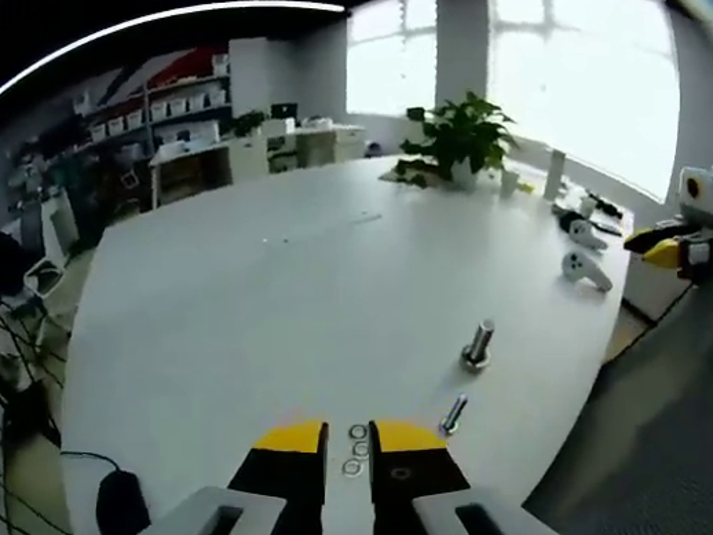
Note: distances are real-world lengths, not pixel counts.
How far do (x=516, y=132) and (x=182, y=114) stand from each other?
5084 millimetres

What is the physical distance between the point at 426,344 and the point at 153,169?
319.9 centimetres

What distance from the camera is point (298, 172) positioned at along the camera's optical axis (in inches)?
44.79

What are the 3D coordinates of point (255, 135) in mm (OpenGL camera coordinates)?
(-1086, 1475, -2836)

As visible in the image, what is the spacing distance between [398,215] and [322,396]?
53.7 centimetres

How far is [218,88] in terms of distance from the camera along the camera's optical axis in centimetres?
413.2

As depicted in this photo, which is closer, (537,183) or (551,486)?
(551,486)

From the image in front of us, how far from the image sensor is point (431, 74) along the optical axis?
9.128ft

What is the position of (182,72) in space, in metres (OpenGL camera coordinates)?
(-3.056, 3.656, -3.682)

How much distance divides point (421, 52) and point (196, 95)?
385.0 cm

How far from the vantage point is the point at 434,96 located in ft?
9.275

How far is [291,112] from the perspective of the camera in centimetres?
354.0

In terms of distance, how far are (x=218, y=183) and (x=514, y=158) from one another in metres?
3.748

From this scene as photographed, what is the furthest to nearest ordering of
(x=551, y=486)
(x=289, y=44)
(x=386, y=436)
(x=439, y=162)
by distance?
(x=289, y=44) → (x=439, y=162) → (x=551, y=486) → (x=386, y=436)

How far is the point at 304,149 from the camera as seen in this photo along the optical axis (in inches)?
150.43

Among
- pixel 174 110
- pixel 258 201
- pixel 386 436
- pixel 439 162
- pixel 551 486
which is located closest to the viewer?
pixel 386 436

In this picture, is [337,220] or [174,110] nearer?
[337,220]

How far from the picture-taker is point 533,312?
412 mm

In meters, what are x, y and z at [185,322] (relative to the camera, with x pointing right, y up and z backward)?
(-0.262, -0.080, -0.385)

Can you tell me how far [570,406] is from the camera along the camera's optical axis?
25.8 centimetres

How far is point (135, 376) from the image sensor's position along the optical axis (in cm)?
28.9

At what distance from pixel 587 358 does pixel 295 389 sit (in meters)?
0.420

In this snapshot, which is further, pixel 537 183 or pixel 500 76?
pixel 500 76
